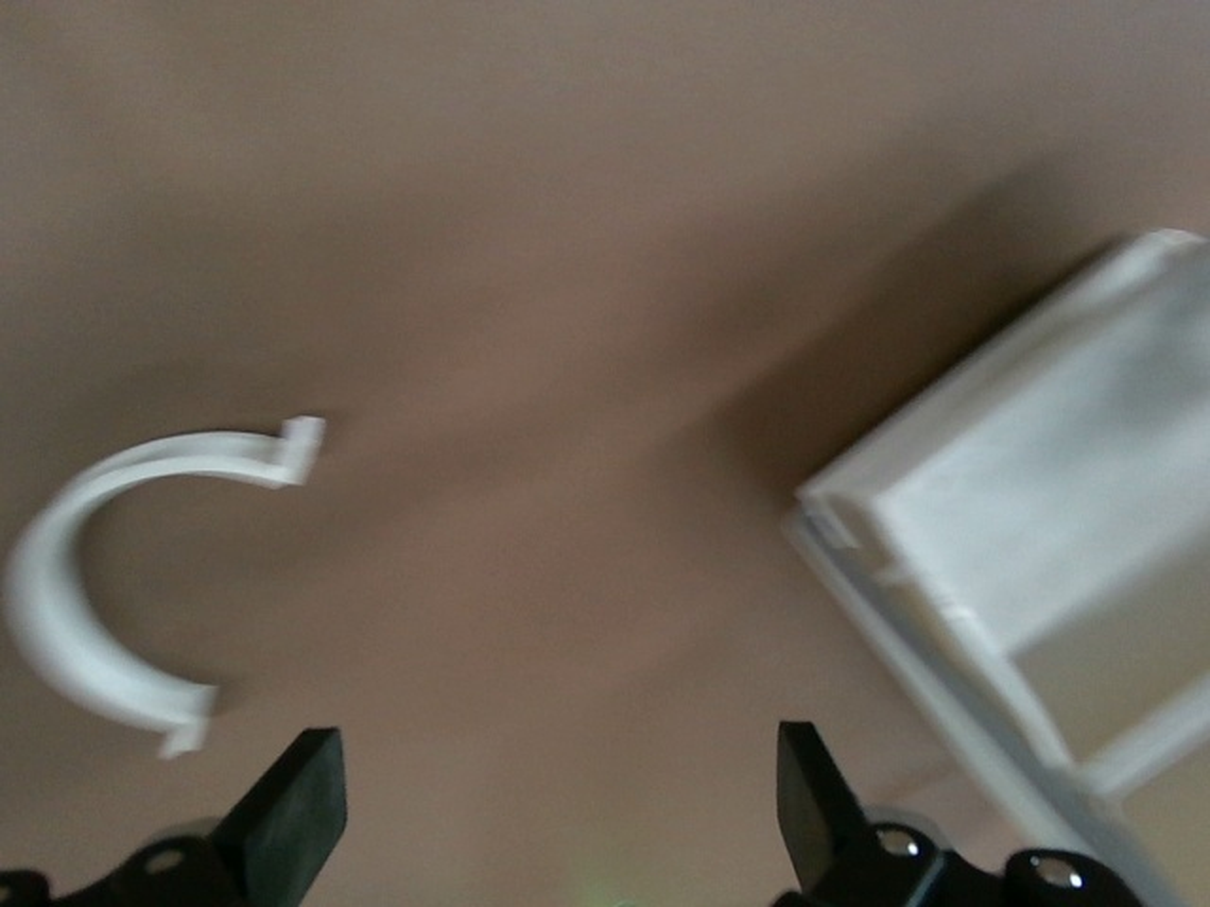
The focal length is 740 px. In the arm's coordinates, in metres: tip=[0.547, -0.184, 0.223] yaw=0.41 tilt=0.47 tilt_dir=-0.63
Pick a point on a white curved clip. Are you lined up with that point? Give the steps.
White curved clip: at (65, 643)
Where the gripper would land: (469, 376)
Error right in the image ≈ -0.210 m
Error up in the image ≈ -0.106 m
Image right, in the arm's axes = (cos(yaw), sin(yaw)) = (cos(0.41), sin(0.41)) = (0.917, 0.399)
Image up, in the arm's axes = (-sin(yaw), cos(yaw)) = (-0.399, 0.917)
Move = error right * image right + error up * image up = -0.210 * (0.917, 0.399) + (-0.106) * (-0.399, 0.917) = (-0.150, -0.181) m
Target = tip + move = (0.547, -0.184) + (-0.150, -0.181) = (0.397, -0.365) m
Length of the move = sqrt((-0.150)^2 + (-0.181)^2) = 0.235 m
Lined up (within 0.02 m)? 0.235 >= 0.02, so no
